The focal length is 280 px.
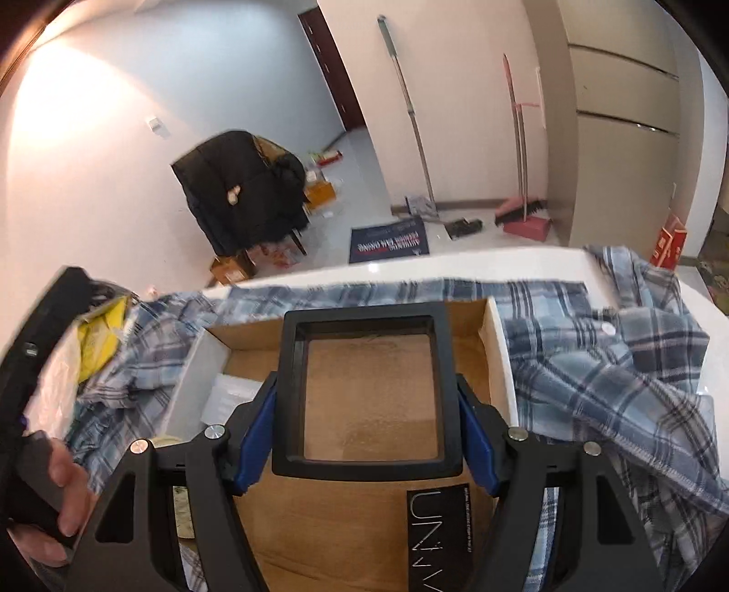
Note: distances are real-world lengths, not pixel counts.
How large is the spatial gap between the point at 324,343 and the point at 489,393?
11.3cm

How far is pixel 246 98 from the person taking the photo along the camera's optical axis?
1.908m

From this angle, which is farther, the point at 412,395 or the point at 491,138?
the point at 491,138

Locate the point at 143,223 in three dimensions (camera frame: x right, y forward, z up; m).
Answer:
(-1.354, 1.280, 0.500)

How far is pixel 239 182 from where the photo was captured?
3.814 ft

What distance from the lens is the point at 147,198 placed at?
1277 mm

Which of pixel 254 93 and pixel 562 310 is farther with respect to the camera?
pixel 254 93

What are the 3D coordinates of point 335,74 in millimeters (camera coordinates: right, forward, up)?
(-392, 2948, 3252)

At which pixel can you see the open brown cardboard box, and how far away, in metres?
(495, 360), 0.145 metres

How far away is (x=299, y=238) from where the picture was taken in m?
1.692

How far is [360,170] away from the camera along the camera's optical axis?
7.862 feet

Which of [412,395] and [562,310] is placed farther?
[562,310]

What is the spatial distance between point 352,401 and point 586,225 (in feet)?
4.113

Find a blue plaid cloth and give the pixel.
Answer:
[606, 364]

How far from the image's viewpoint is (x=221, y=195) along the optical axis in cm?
119.5

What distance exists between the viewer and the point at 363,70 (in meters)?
1.024

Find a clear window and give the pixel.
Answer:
[367, 396]

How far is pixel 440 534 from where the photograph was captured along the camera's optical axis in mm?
102

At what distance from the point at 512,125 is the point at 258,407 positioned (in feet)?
4.912

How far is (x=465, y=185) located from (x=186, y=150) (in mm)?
1881
